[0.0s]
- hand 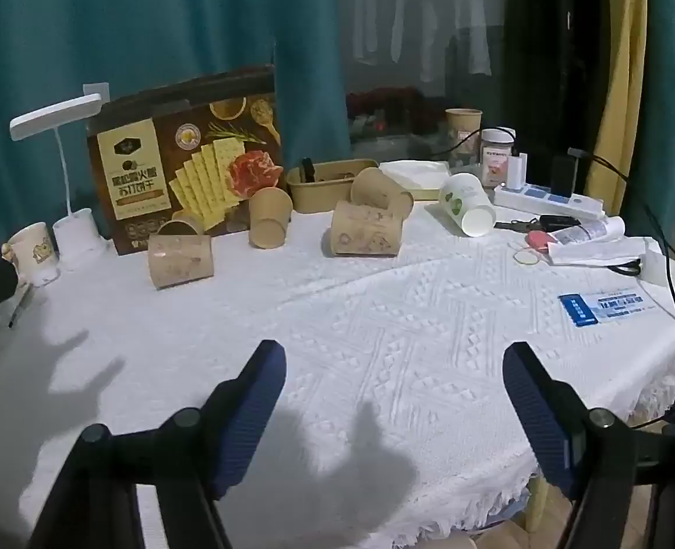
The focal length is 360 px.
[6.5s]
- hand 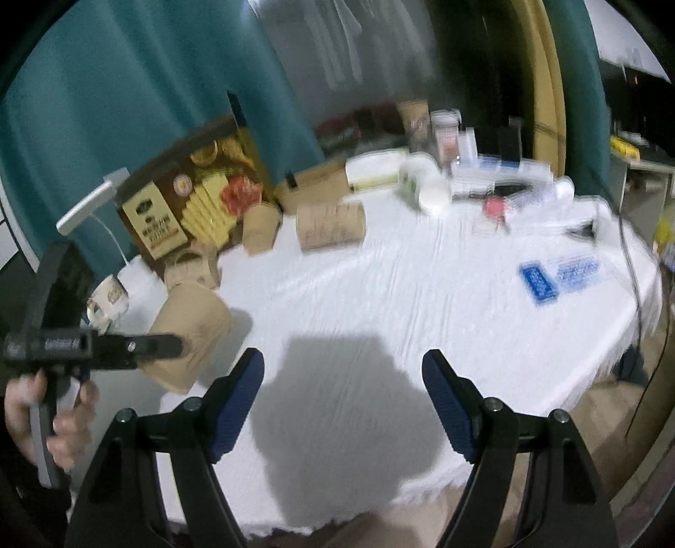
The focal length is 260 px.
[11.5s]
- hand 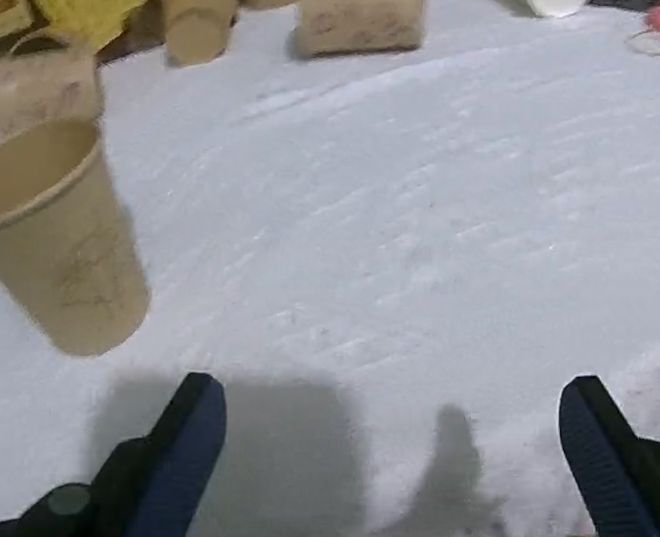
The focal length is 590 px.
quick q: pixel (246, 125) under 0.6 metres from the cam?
yes
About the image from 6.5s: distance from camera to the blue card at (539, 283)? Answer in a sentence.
Relative to the camera, the blue card at (539, 283) sits at a depth of 0.204 metres.
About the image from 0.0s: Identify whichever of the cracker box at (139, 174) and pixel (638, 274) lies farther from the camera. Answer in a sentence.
Of the cracker box at (139, 174) and pixel (638, 274), the one sitting further away is the cracker box at (139, 174).
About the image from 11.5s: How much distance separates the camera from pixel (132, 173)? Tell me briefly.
Pixel (132, 173) sits 0.347 metres from the camera.
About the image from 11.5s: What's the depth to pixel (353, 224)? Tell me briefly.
From the lens, pixel (353, 224) is about 0.270 metres away.
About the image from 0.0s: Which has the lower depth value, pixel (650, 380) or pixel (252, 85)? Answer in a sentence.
Between pixel (252, 85) and pixel (650, 380), the nearer to the camera turns out to be pixel (650, 380).
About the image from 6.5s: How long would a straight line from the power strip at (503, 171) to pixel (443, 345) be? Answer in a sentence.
The Euclidean distance from the power strip at (503, 171) to pixel (443, 345) measures 0.334 metres.
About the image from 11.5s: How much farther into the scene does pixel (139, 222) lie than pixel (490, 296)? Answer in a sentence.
The additional distance from the camera to pixel (139, 222), beyond pixel (490, 296), is 0.084 metres.
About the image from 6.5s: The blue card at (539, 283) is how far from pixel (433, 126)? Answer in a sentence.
The Euclidean distance from pixel (433, 126) to the blue card at (539, 283) measures 0.401 metres.
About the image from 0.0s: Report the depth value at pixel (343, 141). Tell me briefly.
Pixel (343, 141) sits 0.655 metres from the camera.
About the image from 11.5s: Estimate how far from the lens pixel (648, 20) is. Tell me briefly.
Pixel (648, 20) appears at a camera distance of 0.377 metres.
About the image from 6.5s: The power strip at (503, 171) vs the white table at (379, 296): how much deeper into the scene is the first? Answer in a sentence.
The extra depth of the power strip at (503, 171) over the white table at (379, 296) is 0.073 metres.
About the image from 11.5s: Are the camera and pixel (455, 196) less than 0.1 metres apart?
no
